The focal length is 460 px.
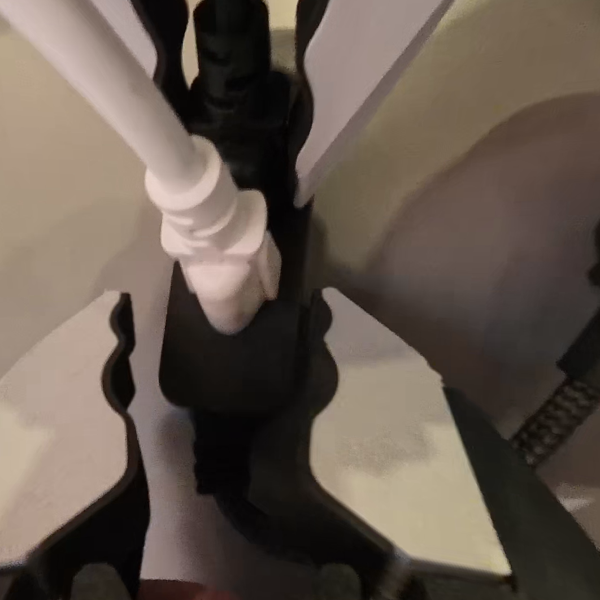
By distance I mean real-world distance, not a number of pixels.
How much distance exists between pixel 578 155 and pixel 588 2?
0.054 m

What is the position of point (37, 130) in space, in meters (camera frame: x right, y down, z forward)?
(-0.105, -0.066, 0.168)

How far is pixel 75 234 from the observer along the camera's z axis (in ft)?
0.519

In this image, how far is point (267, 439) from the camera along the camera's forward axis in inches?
5.38

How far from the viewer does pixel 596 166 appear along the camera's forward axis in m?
0.163

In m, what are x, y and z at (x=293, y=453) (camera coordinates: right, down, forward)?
(-0.004, 0.047, 0.136)

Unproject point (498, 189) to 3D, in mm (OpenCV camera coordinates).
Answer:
(59, -34, 162)

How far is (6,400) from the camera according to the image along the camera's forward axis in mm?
76

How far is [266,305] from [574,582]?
0.082 meters

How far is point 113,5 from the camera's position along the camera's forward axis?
0.077 metres

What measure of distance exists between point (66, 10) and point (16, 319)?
0.133 metres

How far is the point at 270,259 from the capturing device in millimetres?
110

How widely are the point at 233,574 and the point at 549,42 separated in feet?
0.652

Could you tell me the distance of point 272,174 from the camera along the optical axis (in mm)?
110

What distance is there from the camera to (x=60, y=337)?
95 millimetres

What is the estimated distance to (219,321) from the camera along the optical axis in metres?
0.116
